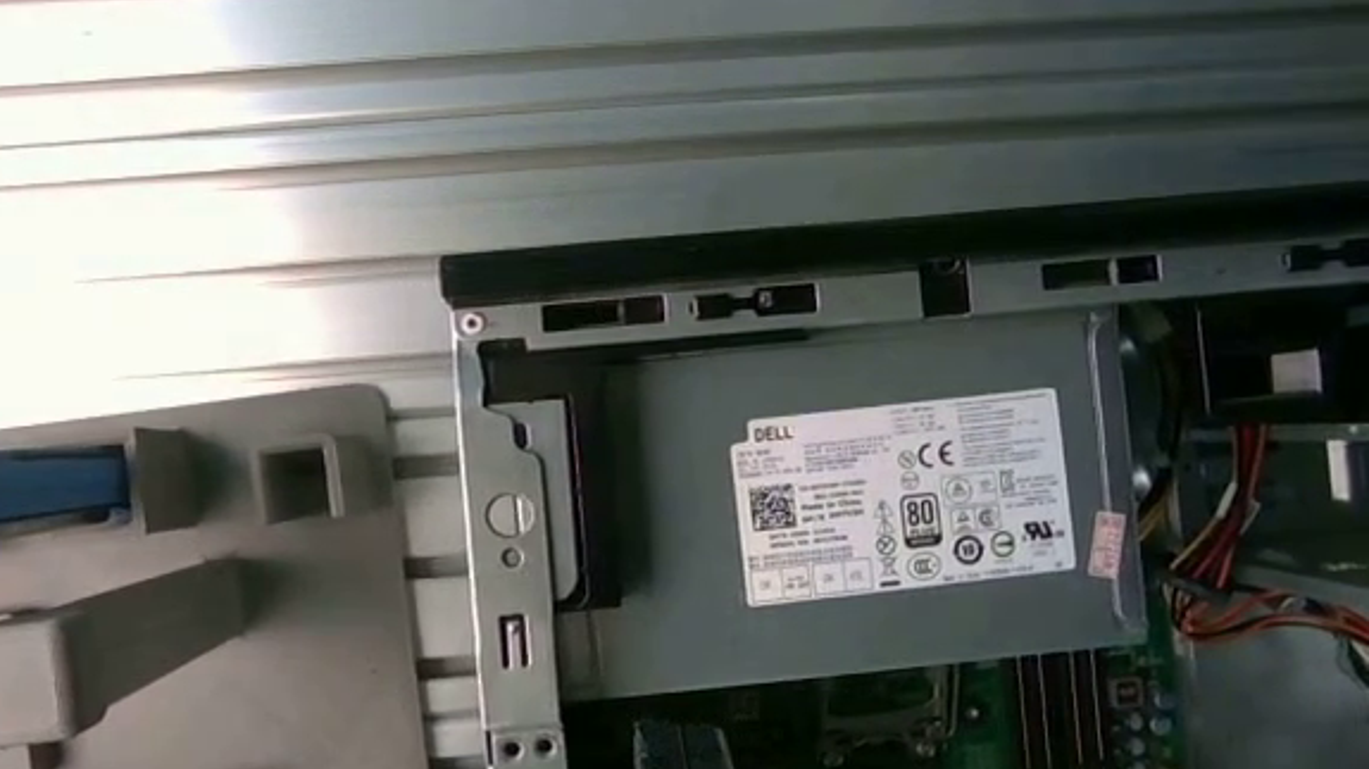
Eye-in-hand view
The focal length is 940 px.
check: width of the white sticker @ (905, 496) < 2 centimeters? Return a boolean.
False

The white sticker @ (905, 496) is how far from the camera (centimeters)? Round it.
22 centimeters.

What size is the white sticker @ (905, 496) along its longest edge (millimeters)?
77 millimeters.

